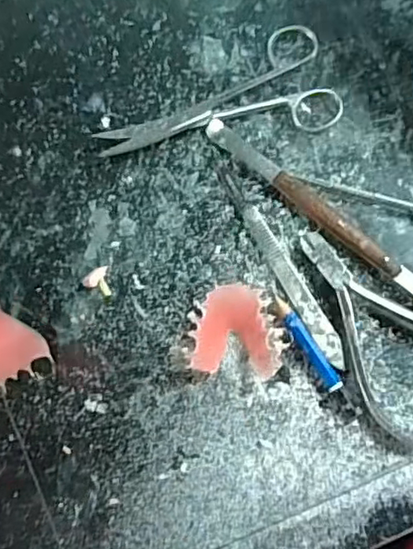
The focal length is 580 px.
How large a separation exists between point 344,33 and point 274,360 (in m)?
0.197

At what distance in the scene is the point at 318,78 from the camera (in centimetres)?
33.8

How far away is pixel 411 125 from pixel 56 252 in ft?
0.699

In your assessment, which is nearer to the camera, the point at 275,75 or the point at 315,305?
the point at 315,305

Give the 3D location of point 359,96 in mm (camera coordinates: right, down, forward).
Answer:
(87, -101, 334)

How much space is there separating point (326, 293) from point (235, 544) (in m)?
0.141

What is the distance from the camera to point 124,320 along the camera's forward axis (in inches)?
12.60

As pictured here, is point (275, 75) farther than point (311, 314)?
Yes

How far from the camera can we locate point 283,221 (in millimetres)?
323

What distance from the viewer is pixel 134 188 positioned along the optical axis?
33.6 centimetres

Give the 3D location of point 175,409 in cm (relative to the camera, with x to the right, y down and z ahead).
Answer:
(-1.7, 7.3, 30.7)

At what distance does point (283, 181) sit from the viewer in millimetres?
324

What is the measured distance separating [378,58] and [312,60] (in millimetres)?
38

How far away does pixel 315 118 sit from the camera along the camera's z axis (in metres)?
0.333

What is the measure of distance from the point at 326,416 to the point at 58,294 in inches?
6.39

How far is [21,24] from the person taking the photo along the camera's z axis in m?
0.362

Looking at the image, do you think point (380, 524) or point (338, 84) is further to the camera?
point (338, 84)

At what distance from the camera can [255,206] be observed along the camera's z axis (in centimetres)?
32.5

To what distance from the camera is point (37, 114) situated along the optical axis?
35.0 cm

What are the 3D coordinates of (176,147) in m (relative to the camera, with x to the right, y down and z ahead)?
(-0.017, -0.073, 0.337)

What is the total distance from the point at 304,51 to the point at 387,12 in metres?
0.053
